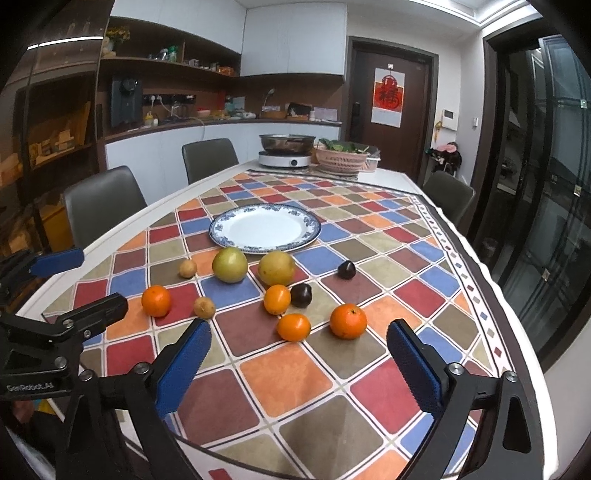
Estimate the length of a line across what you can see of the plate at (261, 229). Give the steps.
Real size: about 21.5 cm
Opposite edges: (209, 234), (319, 222)
Size in pixels = sqrt((319 - 209)^2 + (234 - 222)^2) = 111 px
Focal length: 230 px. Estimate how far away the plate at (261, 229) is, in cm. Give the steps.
Depth = focal length * real size / size in pixels = 230 * 21.5 / 111 = 44.5 cm
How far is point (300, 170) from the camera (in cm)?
94.1
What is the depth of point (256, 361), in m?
0.21
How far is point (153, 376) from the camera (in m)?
0.06
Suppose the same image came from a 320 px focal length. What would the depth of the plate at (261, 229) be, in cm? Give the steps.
Depth = focal length * real size / size in pixels = 320 * 21.5 / 111 = 62.0 cm
